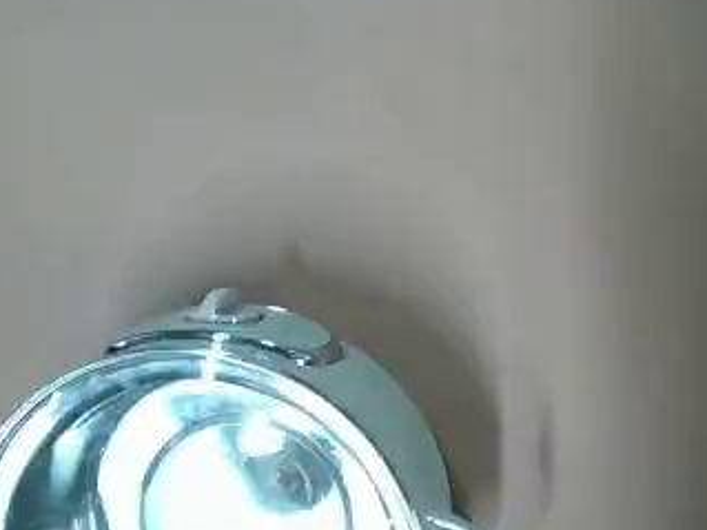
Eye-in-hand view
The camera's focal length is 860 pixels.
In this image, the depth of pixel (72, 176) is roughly 0.587 m.
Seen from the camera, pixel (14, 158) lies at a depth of 0.593 m.
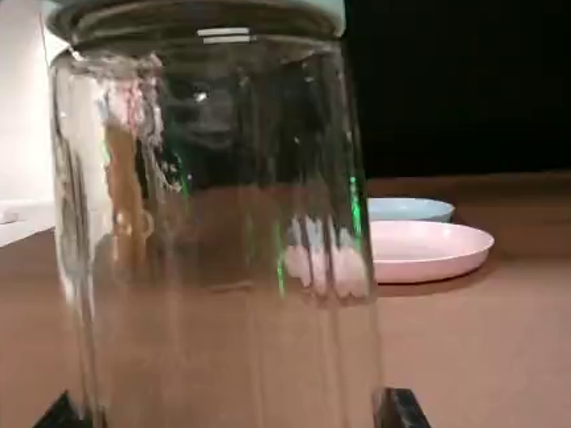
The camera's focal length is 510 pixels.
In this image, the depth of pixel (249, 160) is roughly 0.106 m.
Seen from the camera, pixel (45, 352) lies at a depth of 0.323 m.
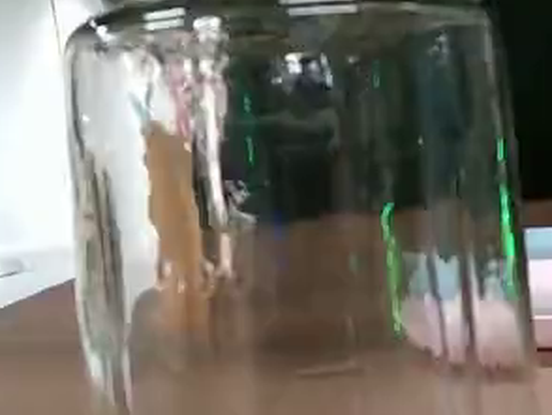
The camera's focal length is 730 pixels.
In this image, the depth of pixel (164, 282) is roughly 0.111 m.
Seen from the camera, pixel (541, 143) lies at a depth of 1.167 m.
